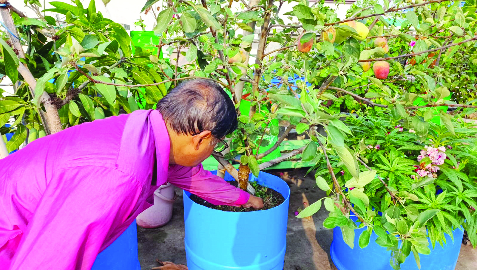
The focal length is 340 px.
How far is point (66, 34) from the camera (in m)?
1.48
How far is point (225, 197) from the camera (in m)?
1.65
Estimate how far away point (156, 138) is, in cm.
118.1
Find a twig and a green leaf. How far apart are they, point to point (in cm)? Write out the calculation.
Twig: at (337, 185), depth ≈ 111.6 cm
Green leaf: at (347, 160), depth ≈ 91.4 cm
Offset in the image plane ≈ 10.3 cm
Depth offset = 111.6 - 91.4 = 20.2 cm
Distance = √(offset in the image plane² + depth offset²) = √(10.3² + 20.2²) = 22.7 cm
